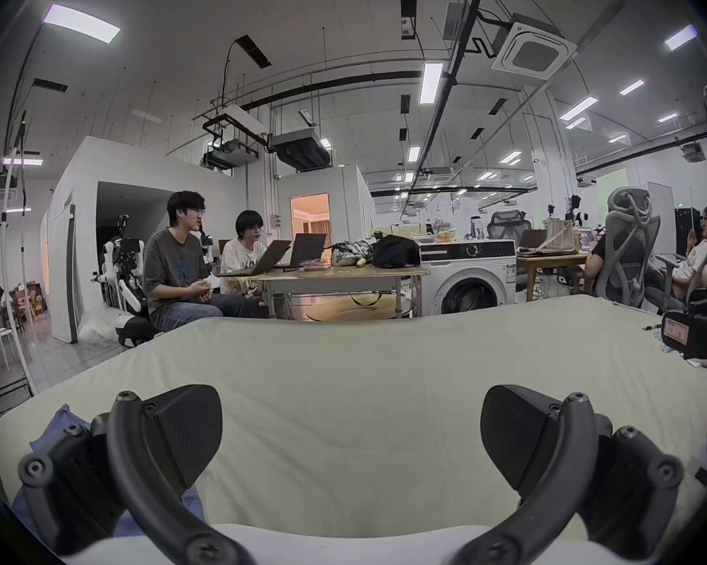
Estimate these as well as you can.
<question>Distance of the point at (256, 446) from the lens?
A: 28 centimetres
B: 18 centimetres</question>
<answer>A</answer>
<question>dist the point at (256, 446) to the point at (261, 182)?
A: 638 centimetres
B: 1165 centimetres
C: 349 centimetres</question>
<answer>A</answer>
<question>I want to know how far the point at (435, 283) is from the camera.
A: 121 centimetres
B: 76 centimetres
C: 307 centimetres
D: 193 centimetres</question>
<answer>A</answer>
